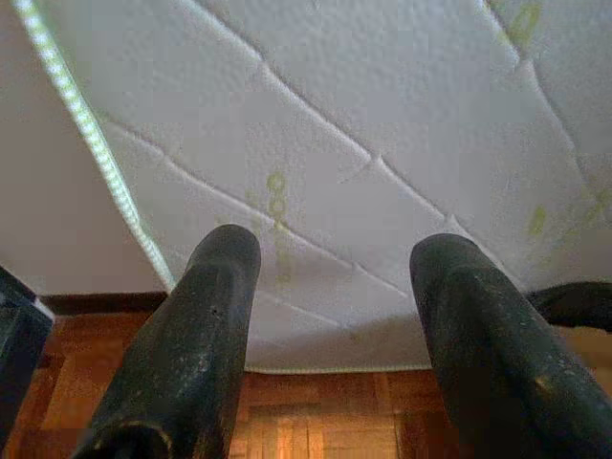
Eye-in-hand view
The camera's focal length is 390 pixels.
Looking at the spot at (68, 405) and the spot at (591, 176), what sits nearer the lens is the spot at (591, 176).
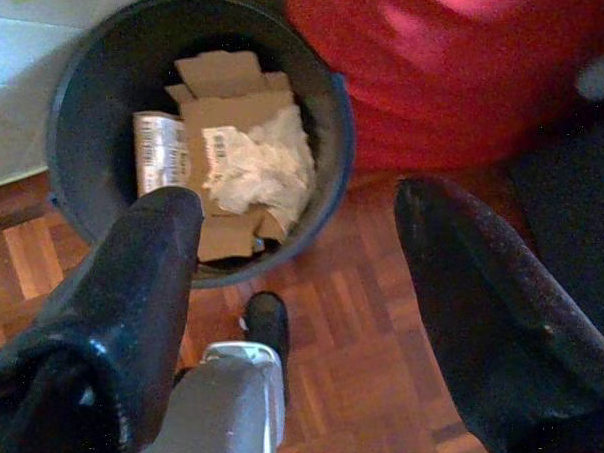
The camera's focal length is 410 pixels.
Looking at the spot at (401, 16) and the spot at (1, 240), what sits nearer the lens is the spot at (401, 16).
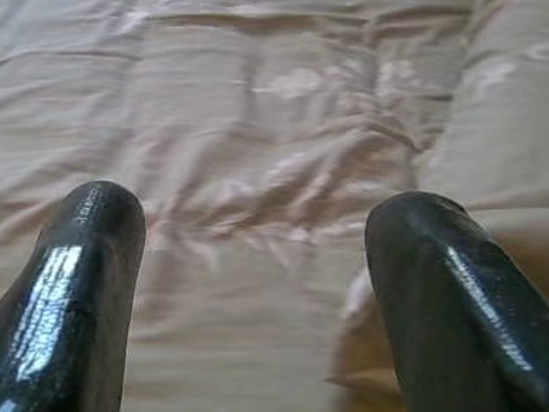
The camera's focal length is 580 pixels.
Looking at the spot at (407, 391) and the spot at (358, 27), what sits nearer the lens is the spot at (407, 391).
